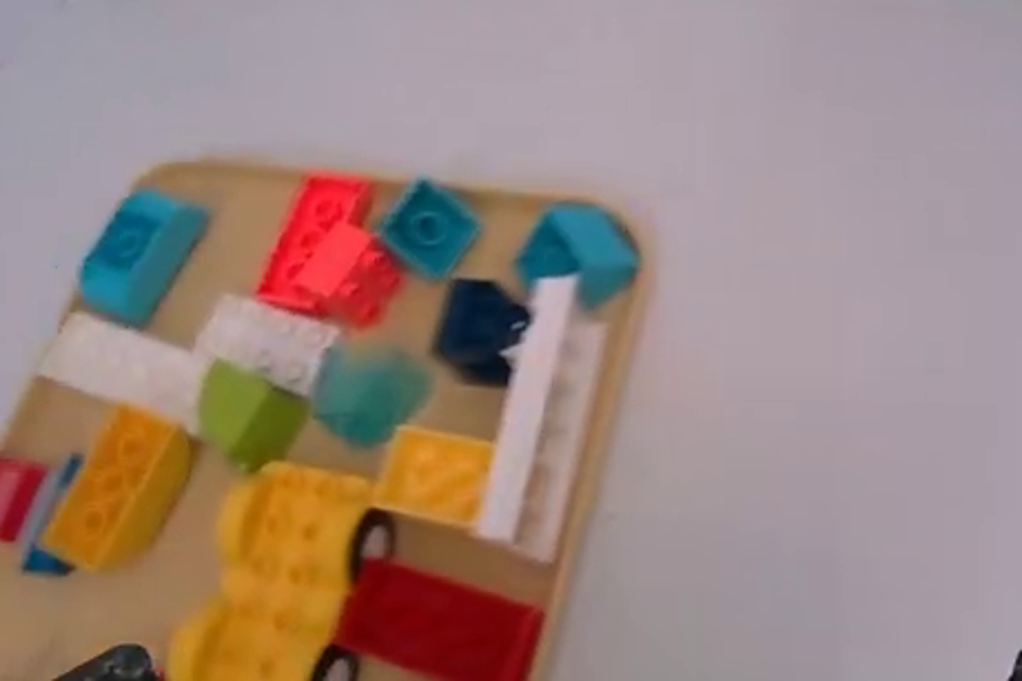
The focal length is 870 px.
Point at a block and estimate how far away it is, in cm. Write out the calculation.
Location: (440, 631)
Edges: (349, 600), (531, 659)
Size in the image = √((531 − 349)² + (659 − 600)²) = 191 px
Actual size ≈ 6.8 cm
Distance = focal length × actual size / size in the image = 870 × 6.8 / 191 = 31.0 cm
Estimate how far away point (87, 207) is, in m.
0.436
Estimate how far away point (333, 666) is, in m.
0.300
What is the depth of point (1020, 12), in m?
0.354
